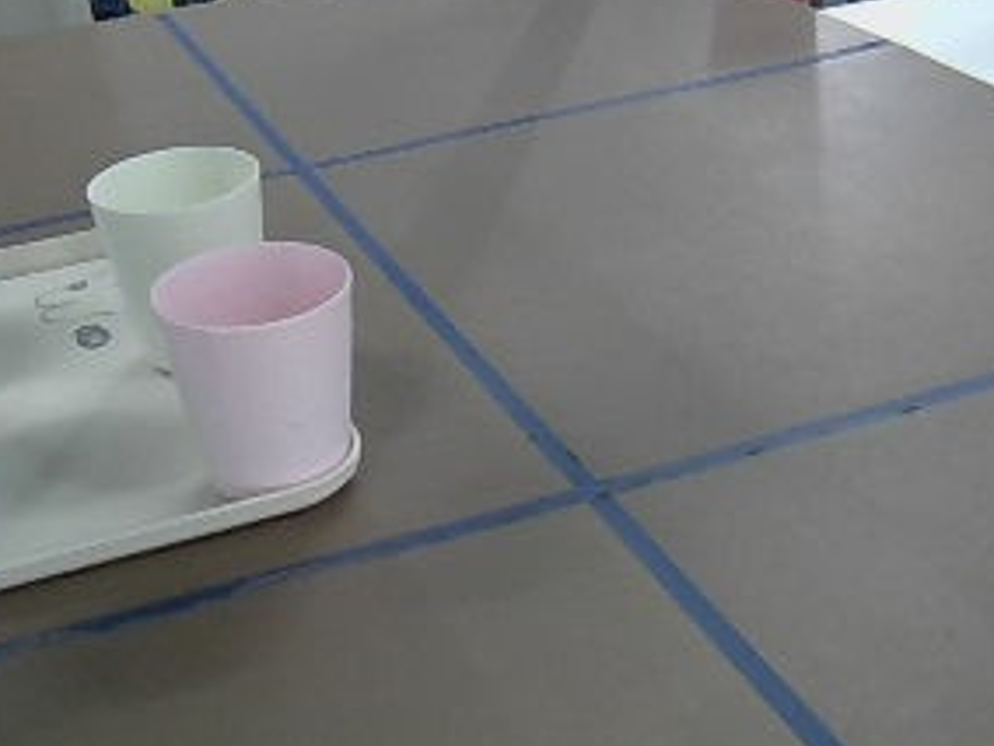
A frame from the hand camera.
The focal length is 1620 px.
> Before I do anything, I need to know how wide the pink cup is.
Approximately 2.6 in.
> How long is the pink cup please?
Looks like 3.8 in.
